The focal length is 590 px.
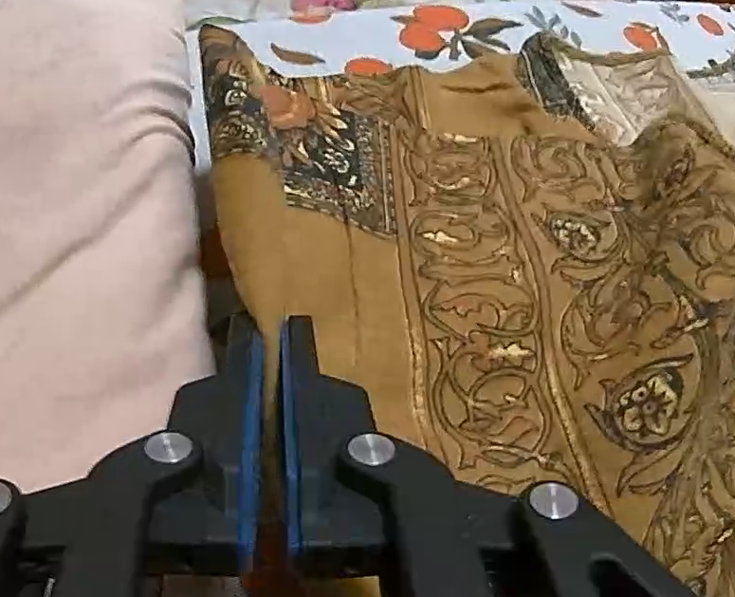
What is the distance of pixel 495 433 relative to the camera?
14.5 centimetres

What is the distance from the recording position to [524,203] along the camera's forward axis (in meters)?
0.188

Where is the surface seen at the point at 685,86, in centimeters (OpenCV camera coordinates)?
(15.7, -9.1, 23.9)

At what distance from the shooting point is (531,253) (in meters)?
0.177

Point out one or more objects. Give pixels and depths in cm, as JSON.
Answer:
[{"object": "pink pillow", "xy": [2, 238], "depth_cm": 13.3}]

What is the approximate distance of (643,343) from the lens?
15.6 centimetres

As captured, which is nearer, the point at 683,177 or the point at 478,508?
the point at 478,508

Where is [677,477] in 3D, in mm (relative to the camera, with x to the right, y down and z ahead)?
(86, 52, 140)

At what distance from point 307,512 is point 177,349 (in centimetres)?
7.0

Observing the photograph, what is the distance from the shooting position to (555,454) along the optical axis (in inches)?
5.63

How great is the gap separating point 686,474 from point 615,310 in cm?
5.4

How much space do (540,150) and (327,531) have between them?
0.553 feet

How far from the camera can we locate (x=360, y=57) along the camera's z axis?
22.9cm

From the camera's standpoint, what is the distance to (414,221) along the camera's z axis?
0.588 ft

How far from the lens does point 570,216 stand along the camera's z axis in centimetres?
18.7

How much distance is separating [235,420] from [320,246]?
85 millimetres

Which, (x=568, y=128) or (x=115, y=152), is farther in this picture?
(x=568, y=128)

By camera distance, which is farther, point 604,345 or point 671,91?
point 671,91
